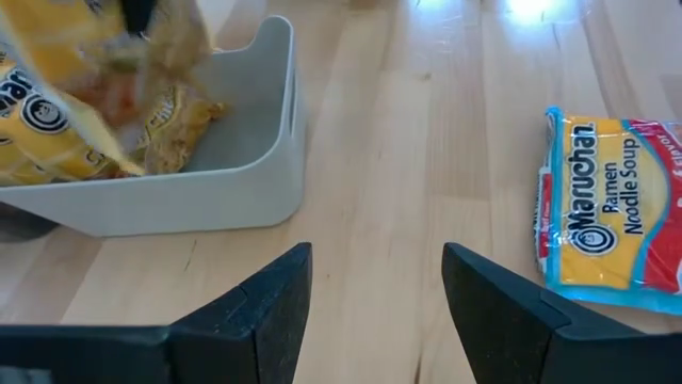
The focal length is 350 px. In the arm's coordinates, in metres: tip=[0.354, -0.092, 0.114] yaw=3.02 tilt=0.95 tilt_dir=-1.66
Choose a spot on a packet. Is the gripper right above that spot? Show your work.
Packet: at (614, 228)
Spot straight below the gripper: (373, 339)
Offset right in the image: about 0.144 m
Offset up in the image: about 0.052 m
Image right, in the arm's axes = (cos(yaw), sin(yaw)) = (cos(3.02), sin(3.02)) = (-0.993, 0.121)
Image up, in the arm's axes = (-sin(yaw), cos(yaw)) = (-0.121, -0.993)
Move = offset right * image right + offset up * image up = 0.144 * (-0.993, 0.121) + 0.052 * (-0.121, -0.993) = (-0.149, -0.034) m
New position = tip + move = (0.354, -0.092) + (-0.149, -0.034) = (0.205, -0.126) m
Length of the move = sqrt((-0.149)^2 + (-0.034)^2) = 0.153 m
Lined up (within 0.02 m)? 0.153 >= 0.02, so no
